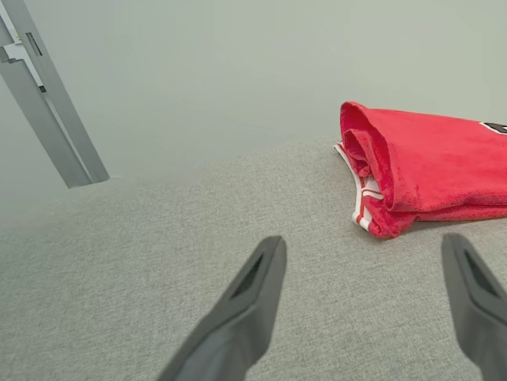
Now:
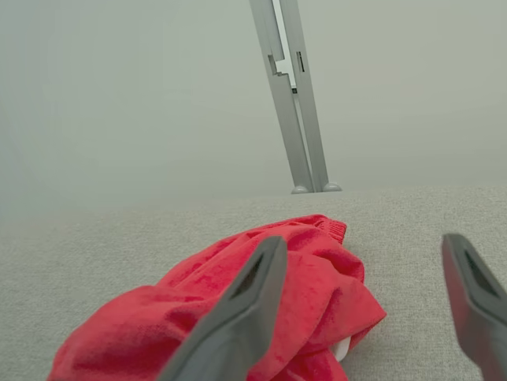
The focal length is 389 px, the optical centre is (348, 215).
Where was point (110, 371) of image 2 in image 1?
out of view
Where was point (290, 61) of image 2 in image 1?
[22, 45]
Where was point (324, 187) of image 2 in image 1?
[106, 184]
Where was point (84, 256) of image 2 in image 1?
out of view
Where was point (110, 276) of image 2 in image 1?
out of view
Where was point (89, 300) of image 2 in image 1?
out of view
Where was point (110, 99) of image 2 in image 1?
out of view
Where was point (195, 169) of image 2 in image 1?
out of view
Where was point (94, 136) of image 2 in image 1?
out of view
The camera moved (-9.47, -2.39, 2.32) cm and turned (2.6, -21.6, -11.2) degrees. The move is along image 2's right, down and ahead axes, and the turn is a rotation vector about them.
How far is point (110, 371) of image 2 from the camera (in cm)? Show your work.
In image 1: out of view, so can't triangulate
Depth ≈ 15.6 cm
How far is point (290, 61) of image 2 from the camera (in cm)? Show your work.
In image 1: (22, 45)
Lens distortion: too large to triangulate
Depth ≈ 71.4 cm
